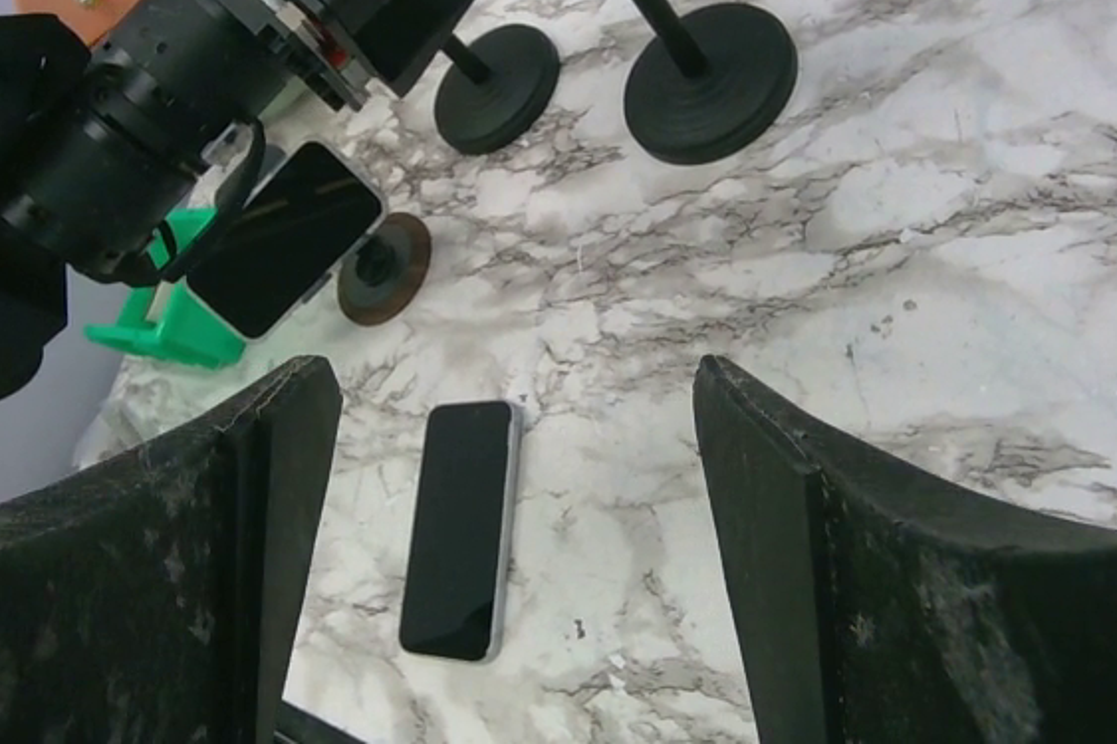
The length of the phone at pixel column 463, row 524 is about 5.6in.
